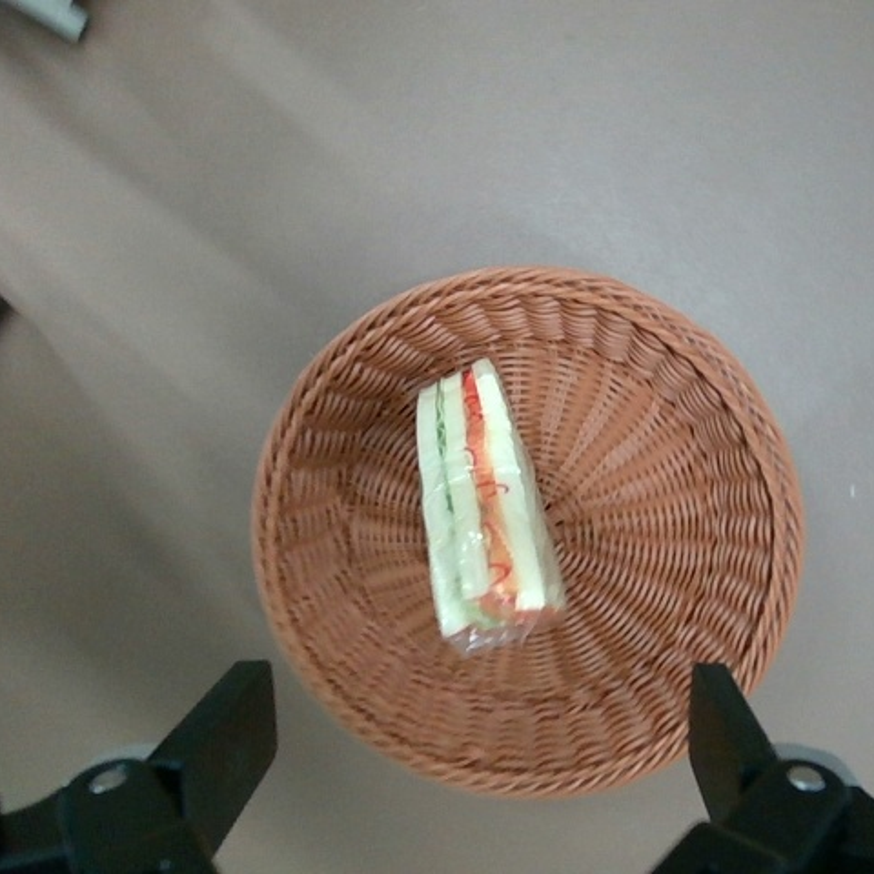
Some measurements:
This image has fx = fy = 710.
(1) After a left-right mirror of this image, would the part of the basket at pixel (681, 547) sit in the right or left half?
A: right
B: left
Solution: B: left
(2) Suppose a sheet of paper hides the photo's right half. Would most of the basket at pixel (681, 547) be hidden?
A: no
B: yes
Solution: B: yes
